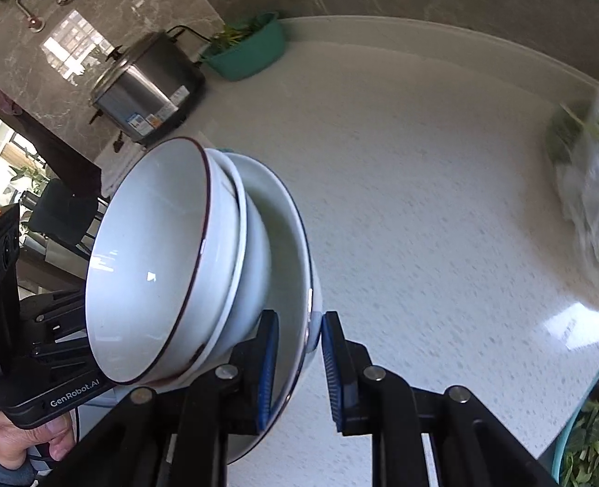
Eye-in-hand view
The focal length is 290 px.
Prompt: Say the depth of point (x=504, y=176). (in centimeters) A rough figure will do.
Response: approximately 22 centimeters

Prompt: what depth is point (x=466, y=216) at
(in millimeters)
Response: approximately 225 millimeters

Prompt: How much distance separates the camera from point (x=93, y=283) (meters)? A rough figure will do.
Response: approximately 0.13 meters

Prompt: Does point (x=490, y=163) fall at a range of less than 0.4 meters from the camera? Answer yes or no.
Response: yes

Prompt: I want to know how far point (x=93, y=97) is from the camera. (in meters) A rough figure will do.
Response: approximately 0.44 meters

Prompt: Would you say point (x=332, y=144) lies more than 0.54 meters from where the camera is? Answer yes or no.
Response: no

